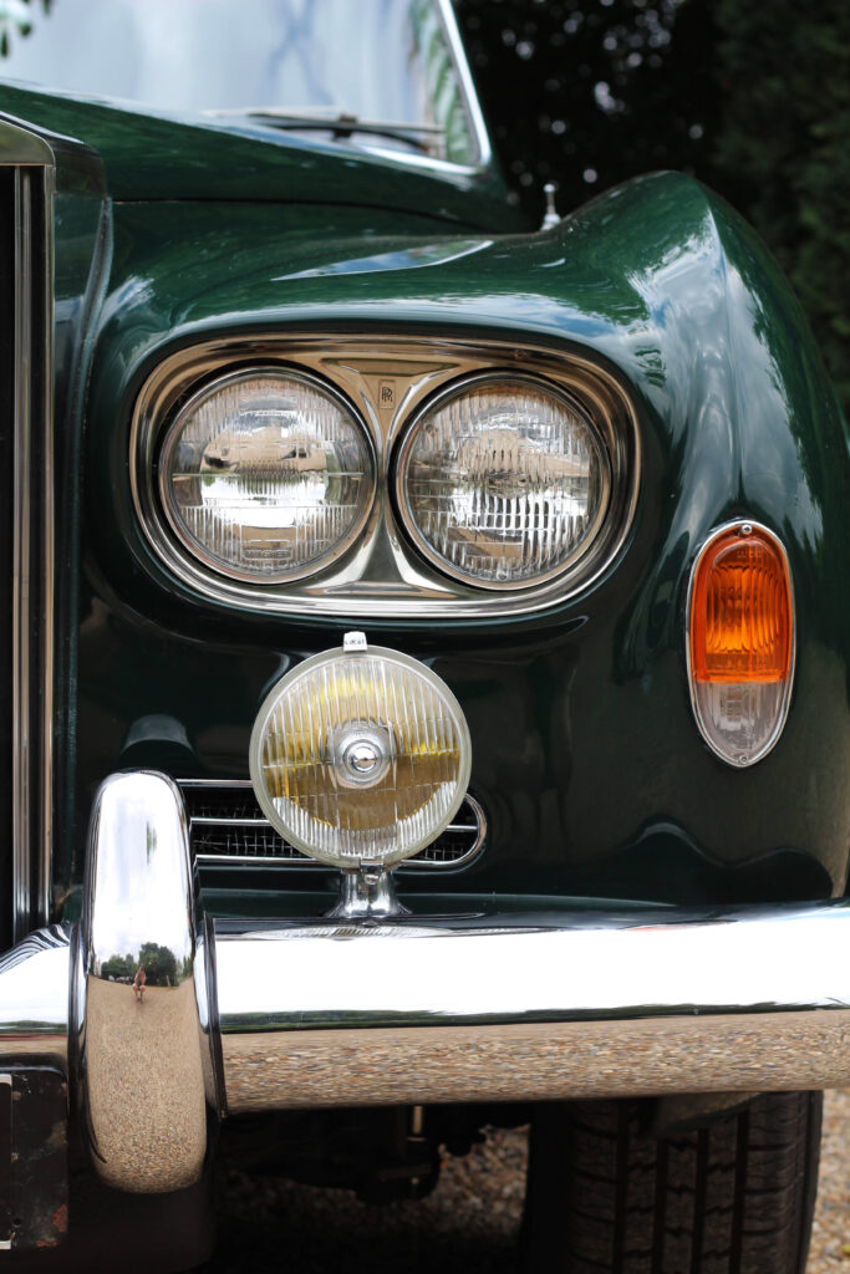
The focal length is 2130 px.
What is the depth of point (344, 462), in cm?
145.7
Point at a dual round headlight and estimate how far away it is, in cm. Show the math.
Location: (446, 478)
Edge pixels: (159, 474), (606, 485)
Apparent span = sqrt((606 - 159)**2 + (485 - 474)**2) = 447 px
Real span ~ 30.6 cm
Depth = focal length * real span / apparent span = 2130 * 30.6 / 447 = 145.8 cm
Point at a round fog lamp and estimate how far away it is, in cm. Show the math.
Location: (360, 757)
Edge pixels: (294, 844), (428, 668)
Apparent span = sqrt((428 - 294)**2 + (844 - 668)**2) = 221 px
Real span ~ 14.4 cm
Depth = focal length * real span / apparent span = 2130 * 14.4 / 221 = 138.8 cm
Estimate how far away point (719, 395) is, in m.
1.475
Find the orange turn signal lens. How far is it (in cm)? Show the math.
Location: (742, 609)
Edge pixels: (739, 683), (744, 523)
Apparent span = sqrt((744 - 739)**2 + (683 - 523)**2) = 160 px
Real span ~ 11.0 cm
Depth = focal length * real span / apparent span = 2130 * 11.0 / 160 = 146.4 cm
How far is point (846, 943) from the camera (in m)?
1.364
